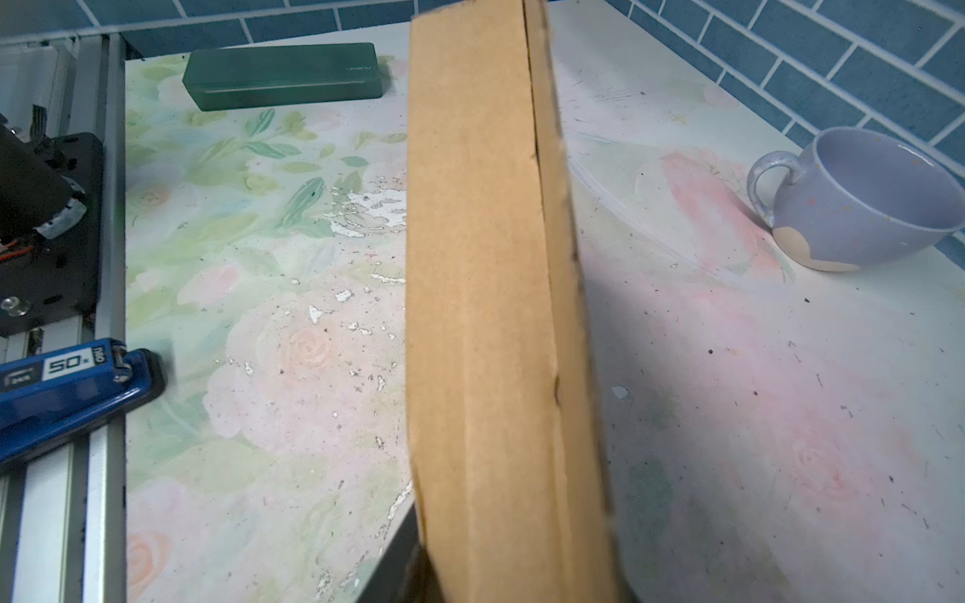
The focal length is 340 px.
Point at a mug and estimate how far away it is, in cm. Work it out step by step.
Location: (867, 209)
Edges: (829, 128), (885, 263)
Size in pixels = √((885 - 829)² + (263 - 128)²) = 146 px
True size ≈ 12.0 cm
Depth = focal length · true size / size in pixels = 340 · 12.0 / 146 = 27.9 cm
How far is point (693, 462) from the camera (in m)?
0.233
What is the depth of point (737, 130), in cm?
43.5
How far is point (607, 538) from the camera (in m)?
0.066
